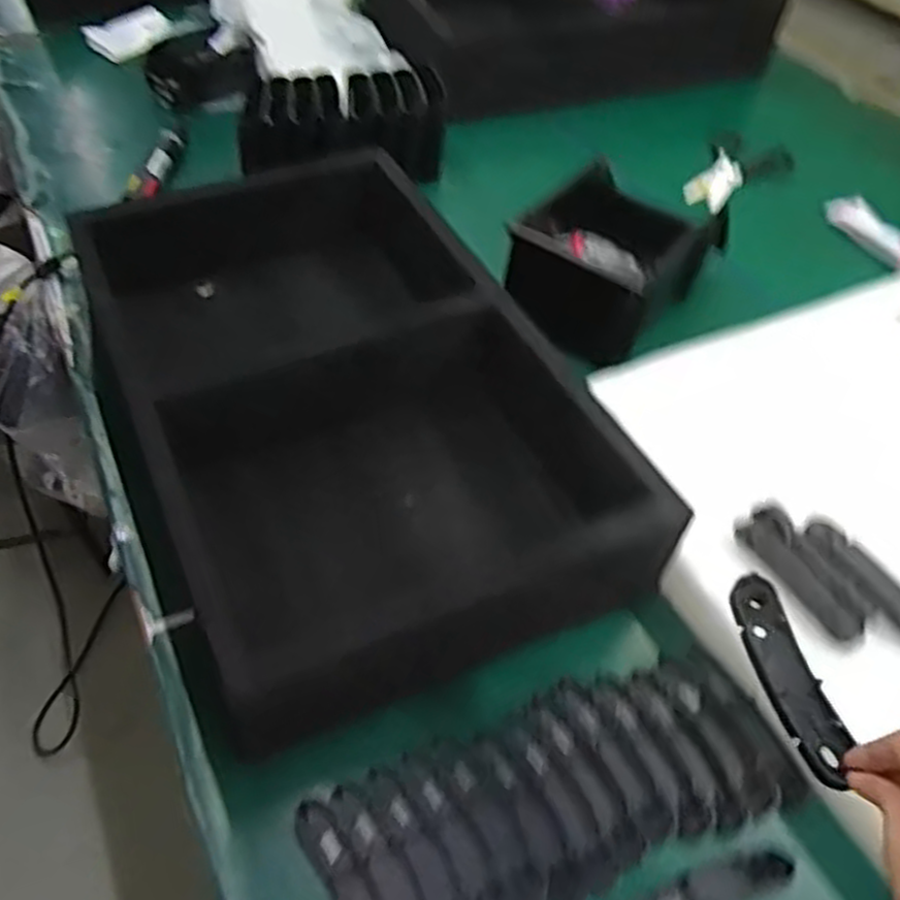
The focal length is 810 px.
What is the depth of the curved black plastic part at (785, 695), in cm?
46.7
